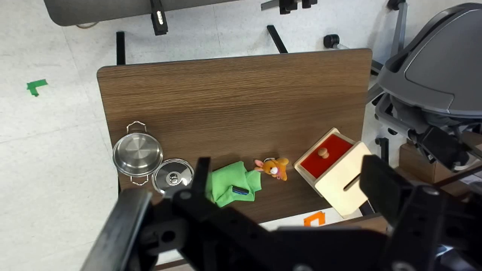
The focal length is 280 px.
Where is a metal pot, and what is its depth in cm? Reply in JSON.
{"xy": [138, 154], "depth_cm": 60.8}
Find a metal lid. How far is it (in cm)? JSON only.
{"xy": [173, 175], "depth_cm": 64.5}
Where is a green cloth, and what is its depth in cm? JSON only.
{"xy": [233, 182], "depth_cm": 66.1}
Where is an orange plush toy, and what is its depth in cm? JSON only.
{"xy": [274, 167], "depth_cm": 67.7}
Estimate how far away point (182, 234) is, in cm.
10.3
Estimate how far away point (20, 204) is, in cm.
127.8
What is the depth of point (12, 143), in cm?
117.8
